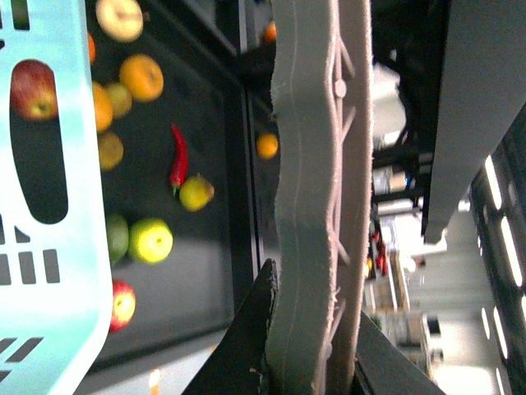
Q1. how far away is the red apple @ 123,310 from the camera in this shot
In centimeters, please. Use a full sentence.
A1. The depth of the red apple @ 123,310 is 48.5 centimeters.

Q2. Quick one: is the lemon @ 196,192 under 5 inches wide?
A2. Yes

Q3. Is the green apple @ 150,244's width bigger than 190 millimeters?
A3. No

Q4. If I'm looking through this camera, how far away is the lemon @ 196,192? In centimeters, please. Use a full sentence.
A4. The lemon @ 196,192 is at a depth of 75.6 centimeters.

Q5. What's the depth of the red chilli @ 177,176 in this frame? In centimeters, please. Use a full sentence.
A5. From where the picture was taken, the red chilli @ 177,176 is about 72.6 centimeters away.

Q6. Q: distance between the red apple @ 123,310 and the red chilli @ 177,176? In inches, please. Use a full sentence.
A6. A string stretched from the red apple @ 123,310 to the red chilli @ 177,176 would measure 12.8 inches.

